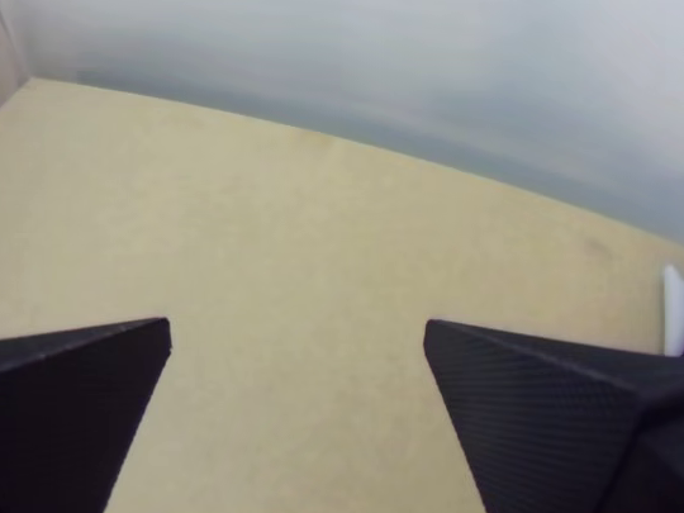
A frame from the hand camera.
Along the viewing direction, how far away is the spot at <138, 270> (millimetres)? 374
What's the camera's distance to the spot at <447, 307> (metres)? 0.342
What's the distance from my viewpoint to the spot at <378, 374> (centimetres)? 31.7
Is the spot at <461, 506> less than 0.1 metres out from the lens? No
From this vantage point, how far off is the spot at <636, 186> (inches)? 18.1
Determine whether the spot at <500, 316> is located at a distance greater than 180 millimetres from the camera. Yes
